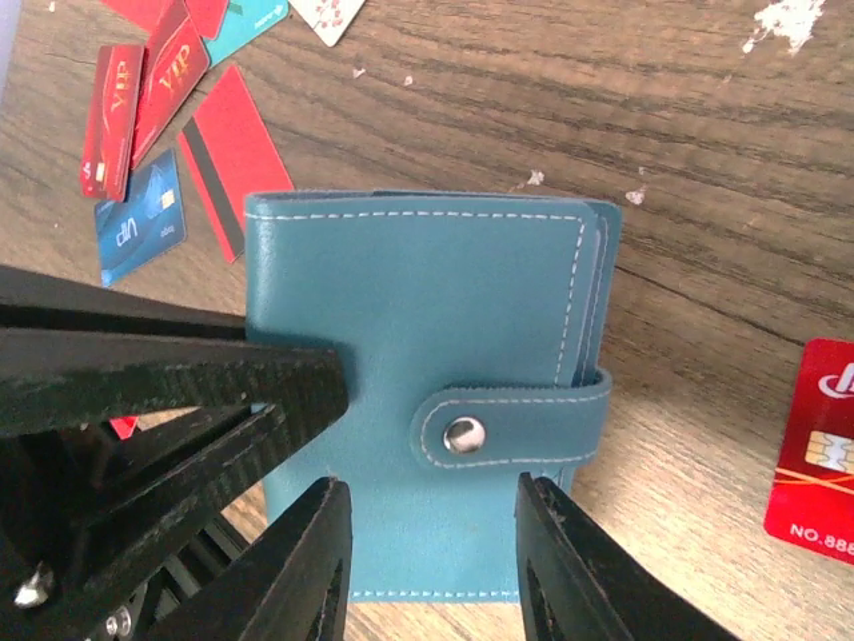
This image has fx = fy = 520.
Suppose a grasp at the current spot misses the teal VIP card near (238, 30). Seen from the camera, which side of the teal VIP card near (238, 30) did the empty grasp land on, right or left? Right.
In standard image coordinates, where y grows downward, which of the glossy red VIP card near (104, 163) or the teal VIP card near (238, 30) has the larger y value? The glossy red VIP card.
Would the left-right distance between the teal VIP card near (238, 30) and the glossy red VIP card near (104, 163) start shrinking if the teal VIP card near (238, 30) rolled toward the right of the picture? No.
